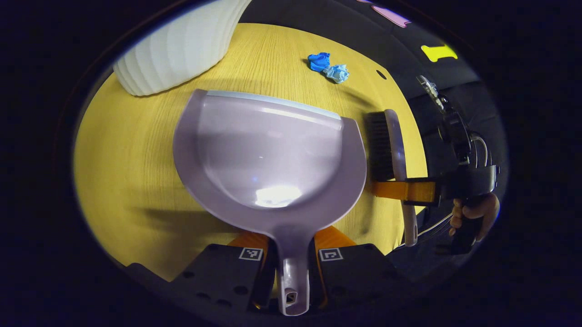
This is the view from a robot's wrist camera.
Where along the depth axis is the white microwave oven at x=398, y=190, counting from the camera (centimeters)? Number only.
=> Not in the image
